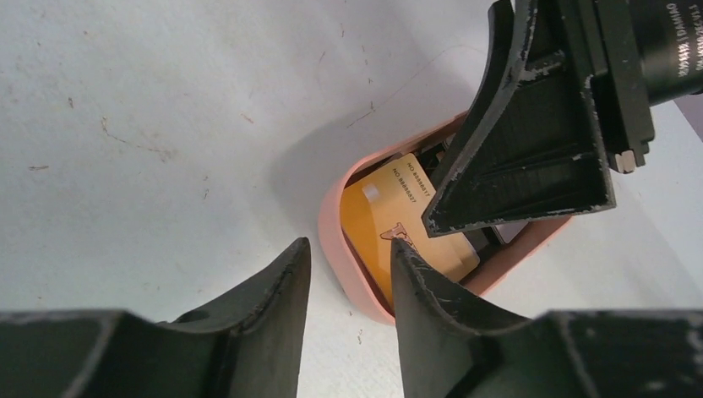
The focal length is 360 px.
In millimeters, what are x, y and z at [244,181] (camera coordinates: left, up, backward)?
(61, 10, -209)

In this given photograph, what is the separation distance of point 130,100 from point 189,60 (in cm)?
4.1

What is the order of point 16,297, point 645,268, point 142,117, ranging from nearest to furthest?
point 16,297 < point 142,117 < point 645,268

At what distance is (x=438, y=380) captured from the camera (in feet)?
0.207

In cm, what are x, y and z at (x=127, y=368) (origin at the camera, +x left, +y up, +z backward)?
(2.1, -1.6, -3.4)

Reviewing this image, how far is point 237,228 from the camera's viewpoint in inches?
7.94

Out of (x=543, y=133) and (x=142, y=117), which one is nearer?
(x=543, y=133)

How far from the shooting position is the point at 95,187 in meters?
0.179

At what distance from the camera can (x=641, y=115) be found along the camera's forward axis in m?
0.139

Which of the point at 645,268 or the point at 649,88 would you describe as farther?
the point at 645,268

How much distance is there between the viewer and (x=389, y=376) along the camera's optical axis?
0.215 meters

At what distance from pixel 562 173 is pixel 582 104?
1.14 inches

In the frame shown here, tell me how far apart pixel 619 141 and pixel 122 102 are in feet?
0.780

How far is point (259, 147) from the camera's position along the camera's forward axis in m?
0.217

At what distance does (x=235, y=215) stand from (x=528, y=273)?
220 millimetres

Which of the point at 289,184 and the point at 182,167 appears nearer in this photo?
the point at 182,167

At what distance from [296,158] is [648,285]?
343 millimetres

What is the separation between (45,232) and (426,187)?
7.89 inches

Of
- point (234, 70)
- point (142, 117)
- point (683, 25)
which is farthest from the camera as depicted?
point (234, 70)

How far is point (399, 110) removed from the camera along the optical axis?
0.264 meters

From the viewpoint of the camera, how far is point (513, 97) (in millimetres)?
147

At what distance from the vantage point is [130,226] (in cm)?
18.1

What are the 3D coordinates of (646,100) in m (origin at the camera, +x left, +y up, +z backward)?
(-0.114, 0.038, -0.138)
